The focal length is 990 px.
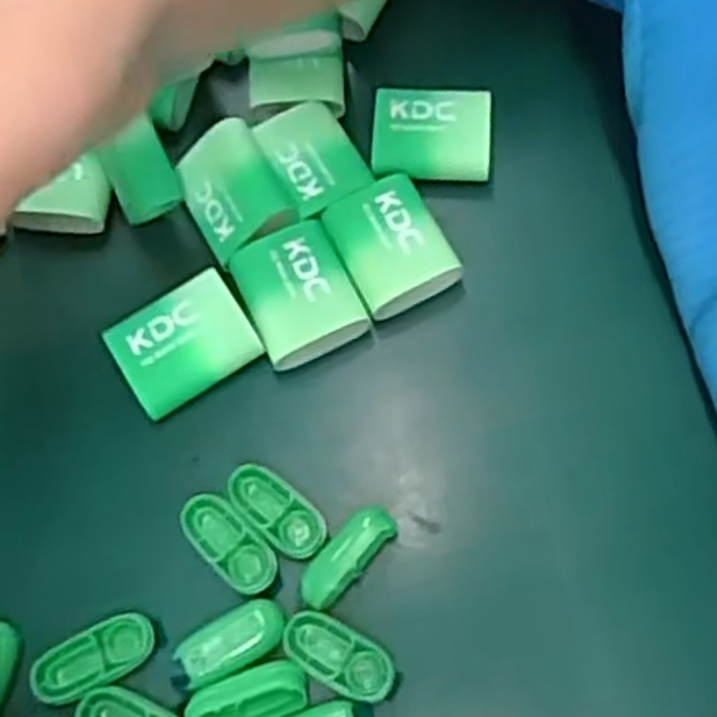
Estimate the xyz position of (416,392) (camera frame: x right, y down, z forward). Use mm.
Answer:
(21, 11, 351)

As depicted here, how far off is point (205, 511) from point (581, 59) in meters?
0.204

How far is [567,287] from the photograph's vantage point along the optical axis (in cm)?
34.8

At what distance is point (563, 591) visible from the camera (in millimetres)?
340

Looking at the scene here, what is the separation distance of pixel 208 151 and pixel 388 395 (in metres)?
0.105

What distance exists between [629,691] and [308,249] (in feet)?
0.577

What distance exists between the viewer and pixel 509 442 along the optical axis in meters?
0.351

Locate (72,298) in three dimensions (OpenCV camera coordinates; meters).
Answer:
(-0.096, -0.022, 0.347)

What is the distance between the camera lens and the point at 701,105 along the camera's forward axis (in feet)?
0.895

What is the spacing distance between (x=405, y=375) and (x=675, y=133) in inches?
4.93

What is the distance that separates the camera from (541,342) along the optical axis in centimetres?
35.0

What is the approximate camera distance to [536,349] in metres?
0.351

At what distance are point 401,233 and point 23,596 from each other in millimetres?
161

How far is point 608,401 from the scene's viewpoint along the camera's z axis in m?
0.349

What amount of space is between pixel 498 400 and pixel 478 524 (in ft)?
0.141

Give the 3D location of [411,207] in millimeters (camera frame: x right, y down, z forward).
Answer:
(19, -52, 334)

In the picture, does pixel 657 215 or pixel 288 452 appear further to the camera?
pixel 288 452

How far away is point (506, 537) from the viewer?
0.346 meters

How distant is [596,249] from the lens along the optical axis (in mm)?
347

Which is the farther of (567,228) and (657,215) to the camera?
(567,228)
